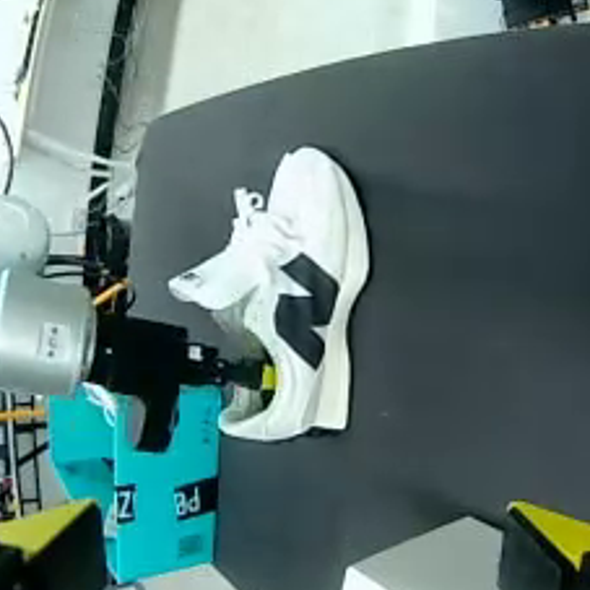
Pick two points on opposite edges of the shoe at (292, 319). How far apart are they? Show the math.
Physical size ≈ 26.4 cm
Edges: (243, 188), (336, 433)
Apparent size = √((336 - 243)² + (433 - 188)²) = 262 px
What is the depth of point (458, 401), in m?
0.439
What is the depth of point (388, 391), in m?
0.501
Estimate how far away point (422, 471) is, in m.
0.467
